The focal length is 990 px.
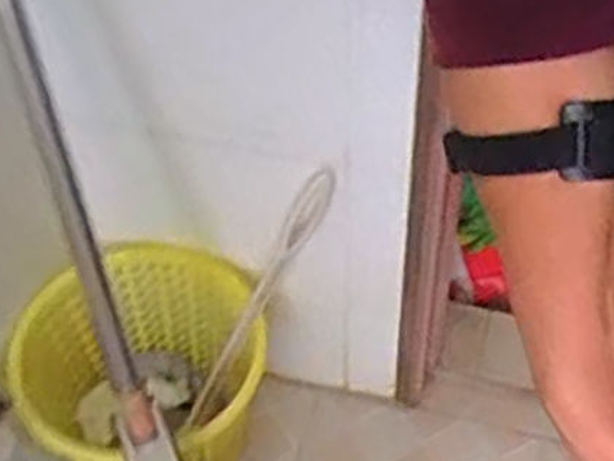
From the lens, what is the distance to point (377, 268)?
3.774 ft

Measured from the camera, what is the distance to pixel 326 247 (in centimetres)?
114.6

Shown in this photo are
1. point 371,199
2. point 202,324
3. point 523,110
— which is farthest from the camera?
point 202,324

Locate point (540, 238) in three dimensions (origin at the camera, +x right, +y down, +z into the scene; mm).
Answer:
(103, 3, 429)

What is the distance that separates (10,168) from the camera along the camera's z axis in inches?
40.81

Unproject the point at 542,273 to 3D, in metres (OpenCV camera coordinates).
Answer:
(0.105, 0.019, 0.435)

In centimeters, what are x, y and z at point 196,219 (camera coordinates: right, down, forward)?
(-12.2, -1.2, 110.5)

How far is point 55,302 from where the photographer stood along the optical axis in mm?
1127

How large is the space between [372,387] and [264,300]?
0.923ft

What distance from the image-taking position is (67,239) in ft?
3.692

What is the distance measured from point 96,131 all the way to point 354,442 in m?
0.504

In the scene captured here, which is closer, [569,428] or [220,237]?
[569,428]

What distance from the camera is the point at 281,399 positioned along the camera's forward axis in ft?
4.202

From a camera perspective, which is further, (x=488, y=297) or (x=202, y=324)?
(x=488, y=297)

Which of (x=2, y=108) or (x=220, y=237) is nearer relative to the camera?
(x=2, y=108)

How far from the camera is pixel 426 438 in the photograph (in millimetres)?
1237

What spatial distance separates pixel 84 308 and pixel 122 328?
0.069 m

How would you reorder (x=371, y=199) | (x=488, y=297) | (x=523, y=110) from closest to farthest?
(x=523, y=110), (x=371, y=199), (x=488, y=297)

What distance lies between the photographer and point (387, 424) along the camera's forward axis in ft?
4.112

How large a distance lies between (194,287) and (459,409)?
376 millimetres

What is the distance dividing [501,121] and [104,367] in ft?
2.910

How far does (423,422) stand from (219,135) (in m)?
0.477

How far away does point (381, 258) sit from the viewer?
1.141m
